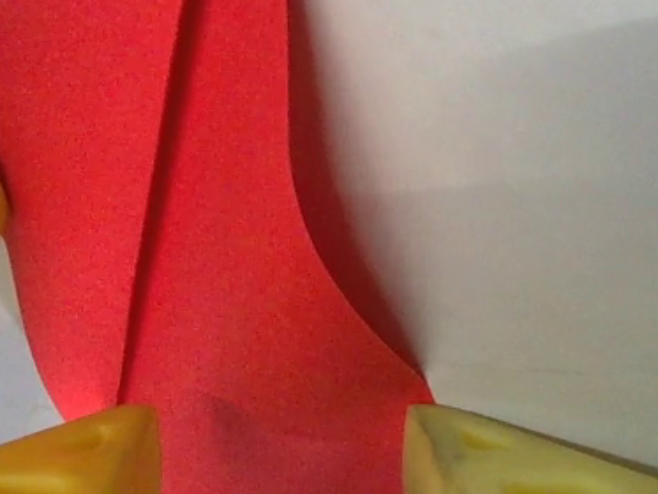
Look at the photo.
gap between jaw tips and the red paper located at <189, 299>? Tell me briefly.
Something like 1.1 inches.
